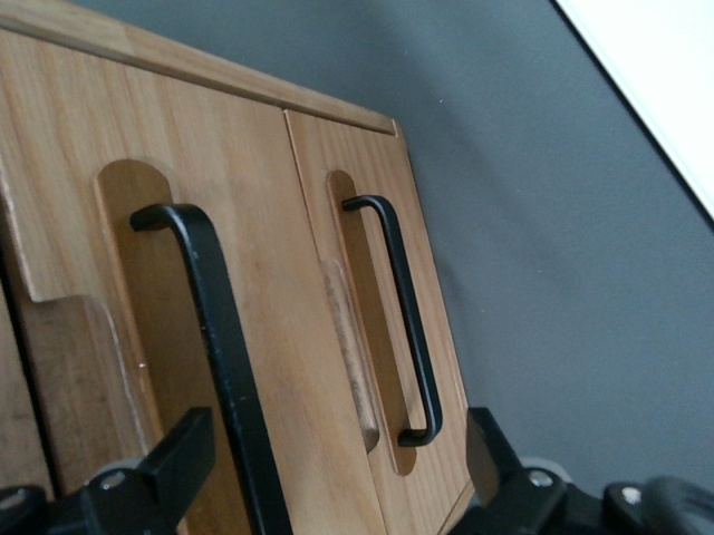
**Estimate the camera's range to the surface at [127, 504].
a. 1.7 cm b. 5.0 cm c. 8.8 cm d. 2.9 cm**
c.

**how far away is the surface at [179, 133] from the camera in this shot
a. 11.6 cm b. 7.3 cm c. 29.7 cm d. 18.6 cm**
d.

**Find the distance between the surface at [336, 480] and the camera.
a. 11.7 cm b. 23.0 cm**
b.

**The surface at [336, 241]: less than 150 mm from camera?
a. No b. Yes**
a.

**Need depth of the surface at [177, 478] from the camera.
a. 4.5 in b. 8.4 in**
a.

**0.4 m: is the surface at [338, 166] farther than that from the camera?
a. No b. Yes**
a.

